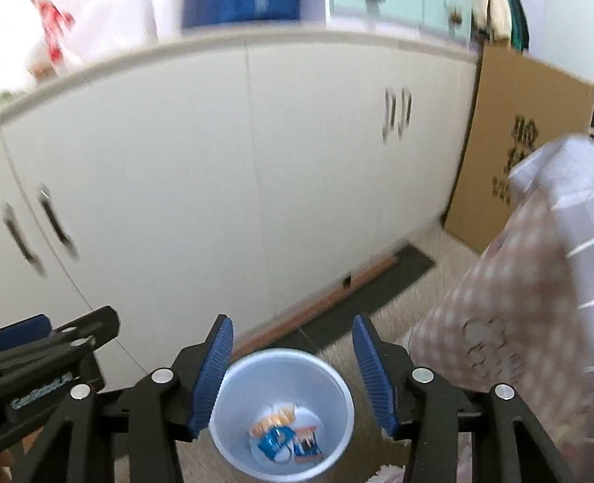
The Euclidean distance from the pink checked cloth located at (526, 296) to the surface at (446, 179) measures 988 millimetres.
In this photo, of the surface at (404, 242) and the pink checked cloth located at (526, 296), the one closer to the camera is the pink checked cloth located at (526, 296).
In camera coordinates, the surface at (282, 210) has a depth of 592 millimetres.
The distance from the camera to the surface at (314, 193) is 622 millimetres.
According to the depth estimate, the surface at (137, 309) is 488 millimetres from the camera.
